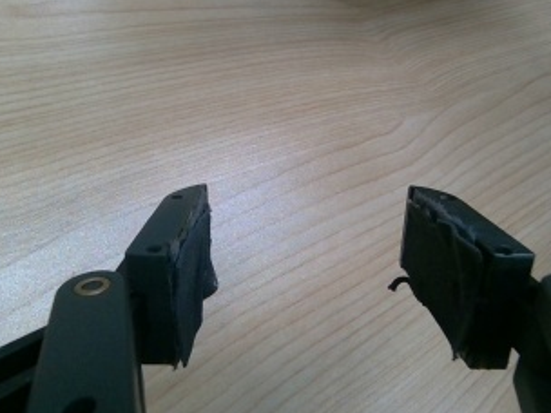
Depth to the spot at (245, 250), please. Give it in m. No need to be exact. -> 0.15 metres
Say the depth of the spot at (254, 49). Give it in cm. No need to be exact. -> 18 centimetres
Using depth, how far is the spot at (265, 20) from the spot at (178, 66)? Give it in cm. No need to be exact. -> 5 centimetres
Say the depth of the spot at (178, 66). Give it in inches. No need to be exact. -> 7 inches
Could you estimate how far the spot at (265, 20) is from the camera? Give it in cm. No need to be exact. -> 19 centimetres
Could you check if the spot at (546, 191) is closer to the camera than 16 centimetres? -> No
